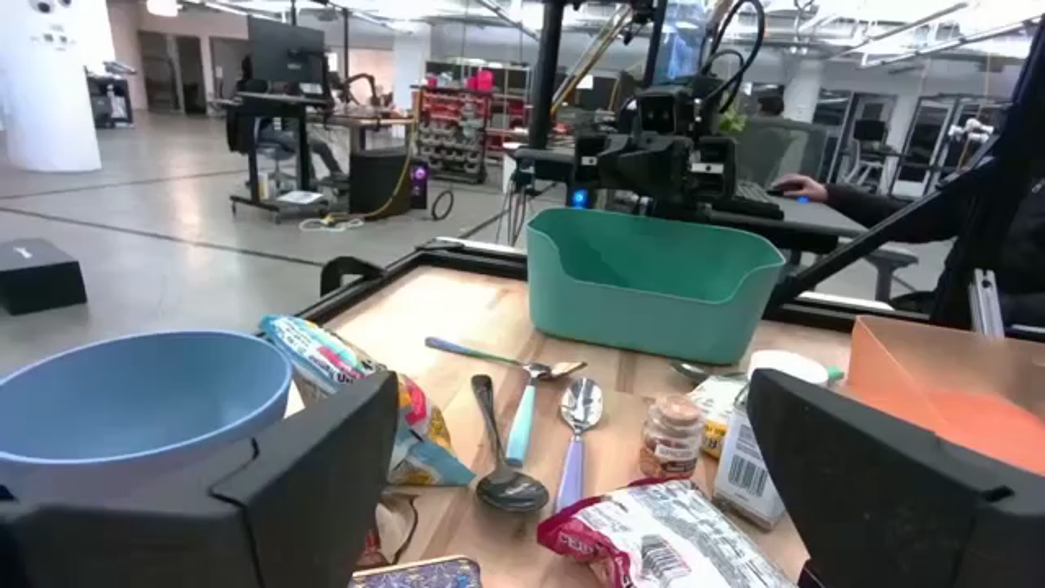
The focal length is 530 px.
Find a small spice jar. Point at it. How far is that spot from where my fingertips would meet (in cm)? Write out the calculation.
Where the fingertips would meet: at (576, 392), depth: about 11.0 cm
Small spice jar: at (673, 430), depth: about 36.0 cm
Forward = object depth - fingertip depth = 36.0 - 11.0 = 25.0 cm
Right of the fingertips: about 8.9 cm
Down from the fingertips: about 7.0 cm
Total distance = sqrt(forward^2 + right^2 + down^2) = sqrt(25.0^2 + 8.9^2 + 7.0^2) = 27.4 cm
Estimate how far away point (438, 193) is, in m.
5.102
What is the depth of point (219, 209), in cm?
456.6
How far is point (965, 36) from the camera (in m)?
3.999
